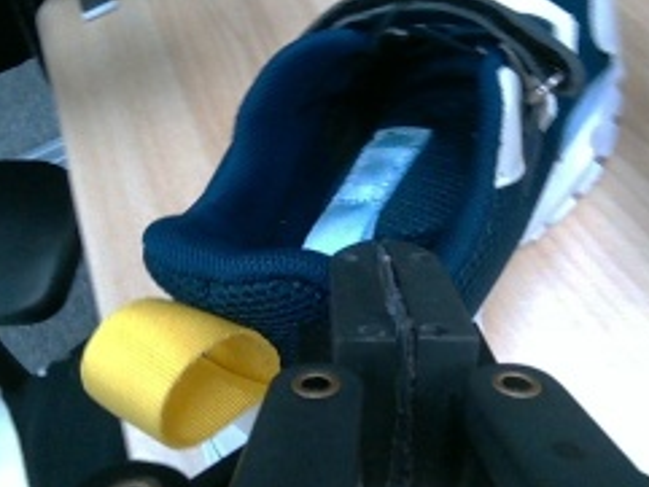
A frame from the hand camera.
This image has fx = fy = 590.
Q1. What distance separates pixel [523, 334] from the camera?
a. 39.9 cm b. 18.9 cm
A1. b

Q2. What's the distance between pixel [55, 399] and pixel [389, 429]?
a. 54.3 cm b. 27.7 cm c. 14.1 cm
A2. b

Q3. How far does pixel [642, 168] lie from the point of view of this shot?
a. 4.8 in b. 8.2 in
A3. b

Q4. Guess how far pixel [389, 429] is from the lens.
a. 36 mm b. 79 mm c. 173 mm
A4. b

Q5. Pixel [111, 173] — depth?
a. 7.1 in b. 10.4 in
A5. b

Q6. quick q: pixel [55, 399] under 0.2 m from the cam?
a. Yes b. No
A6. b

